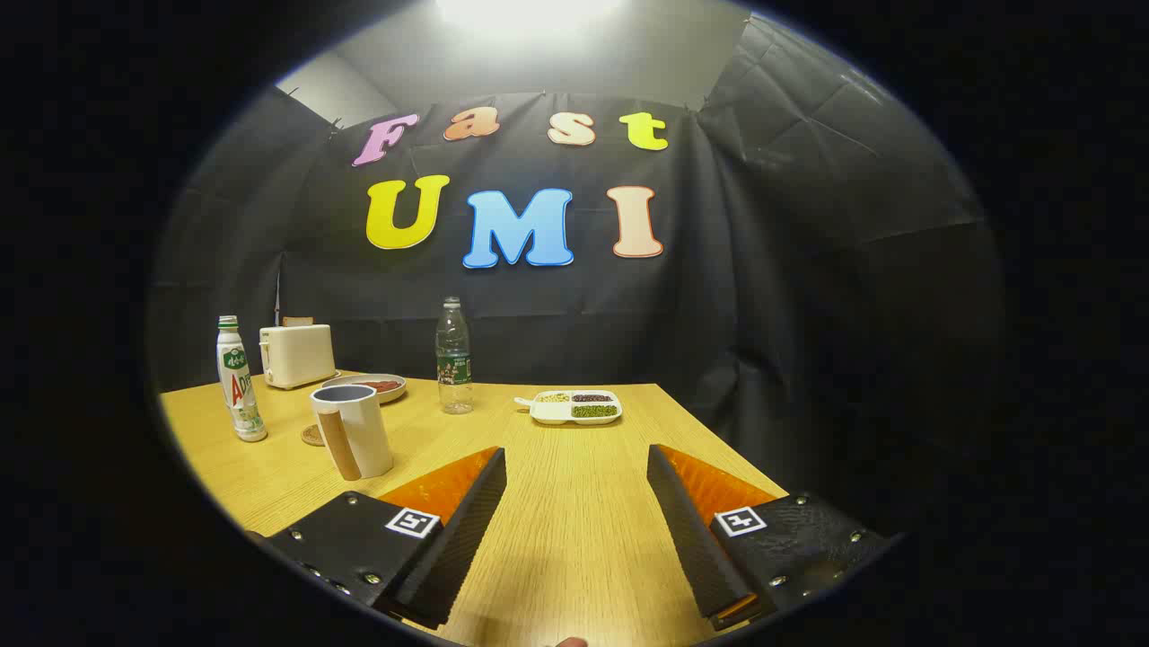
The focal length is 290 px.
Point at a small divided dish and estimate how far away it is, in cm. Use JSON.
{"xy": [548, 412], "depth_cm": 44.1}
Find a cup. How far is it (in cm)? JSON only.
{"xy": [345, 403], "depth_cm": 20.2}
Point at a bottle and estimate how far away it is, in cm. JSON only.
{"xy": [452, 335], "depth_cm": 47.2}
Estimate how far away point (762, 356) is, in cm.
76.6
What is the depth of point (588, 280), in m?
0.894
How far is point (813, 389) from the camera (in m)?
0.609
